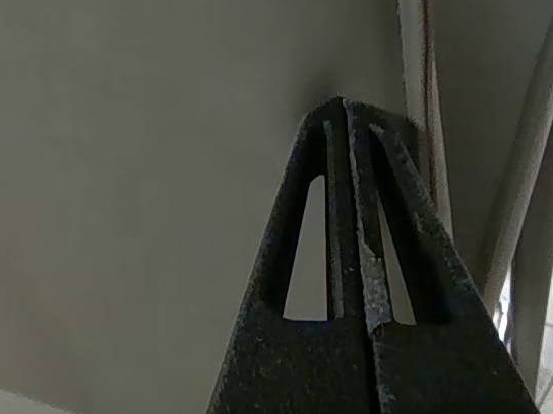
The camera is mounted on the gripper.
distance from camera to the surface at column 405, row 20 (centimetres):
12.0
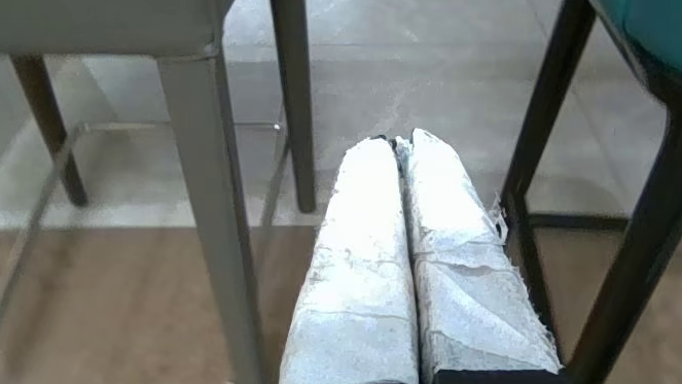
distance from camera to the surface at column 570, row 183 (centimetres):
111.9
